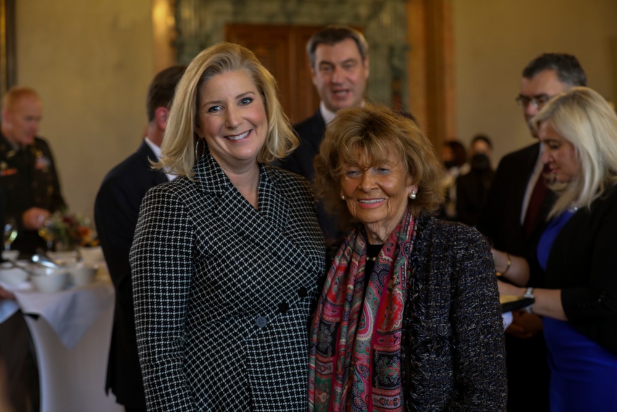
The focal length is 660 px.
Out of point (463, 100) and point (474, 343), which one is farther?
point (463, 100)

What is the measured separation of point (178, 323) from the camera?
1837 mm

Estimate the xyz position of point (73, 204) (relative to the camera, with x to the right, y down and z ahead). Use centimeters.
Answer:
(-301, -2, 845)

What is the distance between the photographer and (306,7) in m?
9.73

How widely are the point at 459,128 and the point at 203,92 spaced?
848cm

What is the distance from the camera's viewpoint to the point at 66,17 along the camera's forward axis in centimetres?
827

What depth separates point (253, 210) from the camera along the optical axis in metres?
2.01

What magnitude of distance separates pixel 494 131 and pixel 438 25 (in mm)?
1813

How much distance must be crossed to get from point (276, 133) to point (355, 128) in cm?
32

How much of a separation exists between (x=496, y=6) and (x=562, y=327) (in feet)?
27.7

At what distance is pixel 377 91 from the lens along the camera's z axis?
990 cm

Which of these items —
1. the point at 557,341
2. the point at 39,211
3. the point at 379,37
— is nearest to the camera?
the point at 557,341

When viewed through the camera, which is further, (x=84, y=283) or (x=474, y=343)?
(x=84, y=283)

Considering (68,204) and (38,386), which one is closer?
(38,386)

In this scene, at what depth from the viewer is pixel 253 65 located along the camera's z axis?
206 cm

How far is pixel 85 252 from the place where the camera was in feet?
14.7

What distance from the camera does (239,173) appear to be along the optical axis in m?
2.10

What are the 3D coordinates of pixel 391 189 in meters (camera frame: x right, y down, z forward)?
(0.24, -0.05, 1.92)

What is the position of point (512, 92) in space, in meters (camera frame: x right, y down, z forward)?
(3.09, -1.71, 10.02)

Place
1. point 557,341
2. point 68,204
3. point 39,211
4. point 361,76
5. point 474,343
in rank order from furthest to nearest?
point 68,204, point 39,211, point 361,76, point 557,341, point 474,343

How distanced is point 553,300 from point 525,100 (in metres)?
1.27

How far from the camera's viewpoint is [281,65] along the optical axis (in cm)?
988

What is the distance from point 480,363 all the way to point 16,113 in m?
5.06
